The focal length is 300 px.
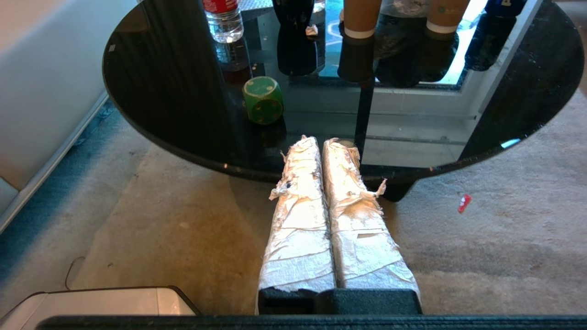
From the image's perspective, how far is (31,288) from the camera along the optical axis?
2.487ft

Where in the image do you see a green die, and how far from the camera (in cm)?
(262, 100), 39.9 cm

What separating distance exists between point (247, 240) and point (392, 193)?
0.413 metres

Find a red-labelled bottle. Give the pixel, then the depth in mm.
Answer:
(223, 19), 554 mm

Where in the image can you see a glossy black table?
(527,91)

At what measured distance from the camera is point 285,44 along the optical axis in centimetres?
58.4

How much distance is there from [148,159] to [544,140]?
1.317 m

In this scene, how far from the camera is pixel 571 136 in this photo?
95.4cm

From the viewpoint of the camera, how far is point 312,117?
0.447m

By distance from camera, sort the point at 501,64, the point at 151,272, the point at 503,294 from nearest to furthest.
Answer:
the point at 501,64 < the point at 503,294 < the point at 151,272

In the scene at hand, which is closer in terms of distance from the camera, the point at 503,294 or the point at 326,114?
the point at 326,114

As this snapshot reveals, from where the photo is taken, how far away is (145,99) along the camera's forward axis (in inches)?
19.50

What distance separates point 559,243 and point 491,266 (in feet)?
0.652

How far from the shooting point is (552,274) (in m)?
0.696

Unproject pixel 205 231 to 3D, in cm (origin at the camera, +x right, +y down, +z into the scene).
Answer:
(-24.8, 17.8, 82.8)

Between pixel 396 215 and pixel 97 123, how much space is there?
1.137 meters

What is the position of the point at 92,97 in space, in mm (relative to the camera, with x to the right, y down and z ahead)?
(-633, -222, 922)

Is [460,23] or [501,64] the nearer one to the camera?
[501,64]

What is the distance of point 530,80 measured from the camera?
18.37 inches

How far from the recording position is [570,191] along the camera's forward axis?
0.828 meters
